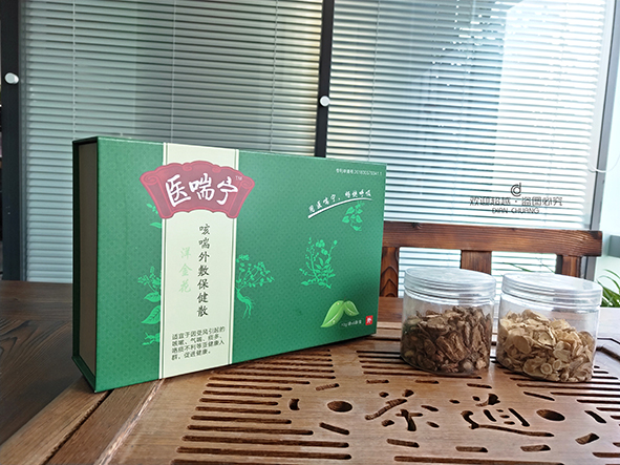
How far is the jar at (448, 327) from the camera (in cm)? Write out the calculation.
Opposite edges: (447, 267), (447, 374)
Actual size ≈ 11.3 cm
Apparent size = 374 - 267 = 107 px
Focal length ≈ 410 px
Distance from the camera = focal length × actual size / apparent size = 410 × 11.3 / 107 = 43.3 cm
